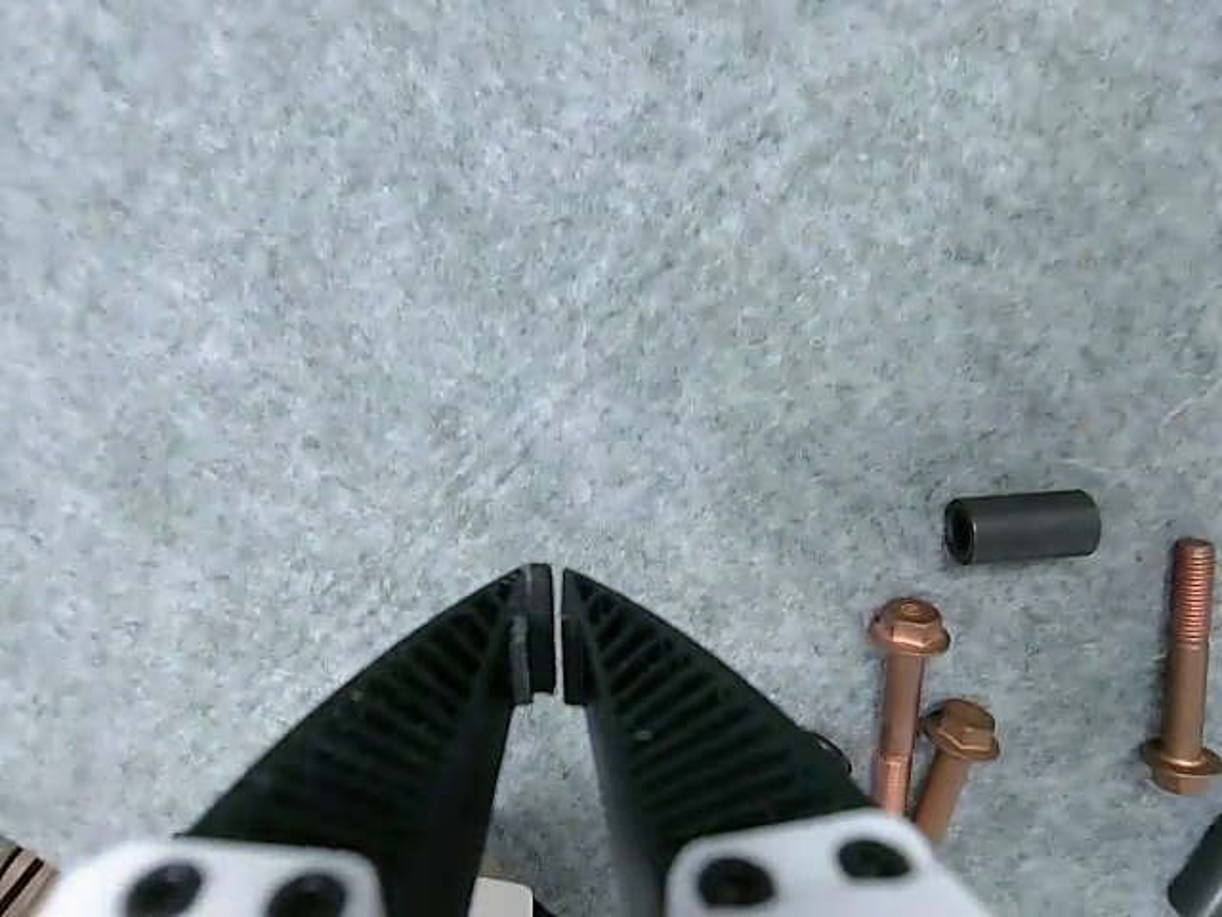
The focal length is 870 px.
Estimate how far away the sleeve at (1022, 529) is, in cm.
21.8
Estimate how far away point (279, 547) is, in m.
0.219
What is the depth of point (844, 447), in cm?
22.0
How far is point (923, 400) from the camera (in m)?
0.219
